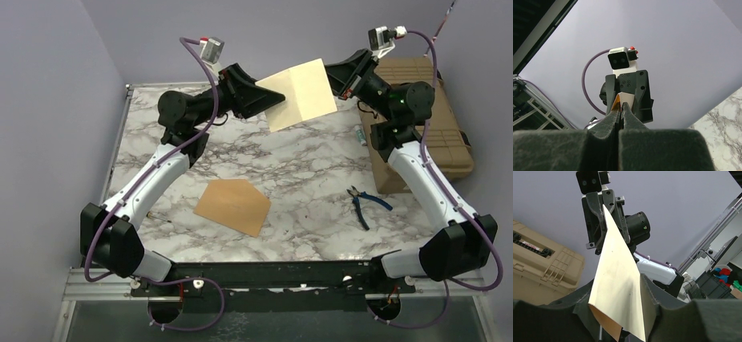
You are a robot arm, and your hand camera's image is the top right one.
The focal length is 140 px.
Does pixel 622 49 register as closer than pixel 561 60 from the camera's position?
Yes

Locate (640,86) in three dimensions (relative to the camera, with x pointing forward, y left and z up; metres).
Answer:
(0.262, -0.023, 0.000)

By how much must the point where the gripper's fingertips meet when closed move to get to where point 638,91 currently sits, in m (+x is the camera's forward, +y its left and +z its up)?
(0.105, -0.024, 0.011)

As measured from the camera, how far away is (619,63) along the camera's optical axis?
0.311 m

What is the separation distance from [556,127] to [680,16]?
269.3cm

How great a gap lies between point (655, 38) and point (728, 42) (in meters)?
0.384

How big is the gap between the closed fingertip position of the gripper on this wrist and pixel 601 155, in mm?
97

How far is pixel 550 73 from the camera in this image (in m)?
0.818

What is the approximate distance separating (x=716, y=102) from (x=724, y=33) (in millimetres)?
385

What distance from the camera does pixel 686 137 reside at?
3.3cm

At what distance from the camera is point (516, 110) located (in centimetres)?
239.0

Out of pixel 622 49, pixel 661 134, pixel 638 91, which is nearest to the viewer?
pixel 661 134

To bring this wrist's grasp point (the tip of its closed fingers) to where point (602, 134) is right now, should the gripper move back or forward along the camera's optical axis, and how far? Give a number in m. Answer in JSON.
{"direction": "back", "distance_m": 0.081}

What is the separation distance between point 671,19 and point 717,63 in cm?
34.4

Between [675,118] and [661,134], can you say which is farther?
[675,118]

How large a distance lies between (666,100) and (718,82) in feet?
0.999

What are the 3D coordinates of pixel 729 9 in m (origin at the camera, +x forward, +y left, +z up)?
(0.656, -0.478, 0.366)

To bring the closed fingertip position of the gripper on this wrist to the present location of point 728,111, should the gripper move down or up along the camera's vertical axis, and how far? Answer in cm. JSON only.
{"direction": "down", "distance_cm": 10.6}

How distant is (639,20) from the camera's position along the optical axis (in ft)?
2.362

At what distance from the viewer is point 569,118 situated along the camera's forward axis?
2.911 feet

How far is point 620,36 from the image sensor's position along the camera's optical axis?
2.444ft

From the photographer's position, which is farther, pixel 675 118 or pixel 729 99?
pixel 675 118

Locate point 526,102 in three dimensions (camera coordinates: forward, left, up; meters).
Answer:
(2.533, 1.868, -0.286)

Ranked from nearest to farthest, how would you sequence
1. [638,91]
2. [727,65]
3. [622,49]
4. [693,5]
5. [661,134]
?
1. [661,134]
2. [638,91]
3. [622,49]
4. [693,5]
5. [727,65]

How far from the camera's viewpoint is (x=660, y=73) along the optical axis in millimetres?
788

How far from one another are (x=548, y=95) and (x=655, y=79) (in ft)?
2.136

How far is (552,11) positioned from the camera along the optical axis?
7.265 feet
